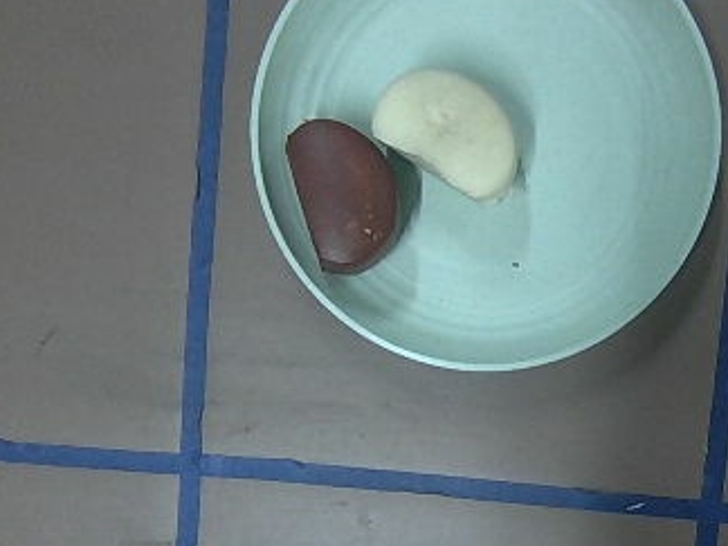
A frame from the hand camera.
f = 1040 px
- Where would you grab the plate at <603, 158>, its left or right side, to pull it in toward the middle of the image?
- Left
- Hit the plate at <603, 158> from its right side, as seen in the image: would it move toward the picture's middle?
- Yes
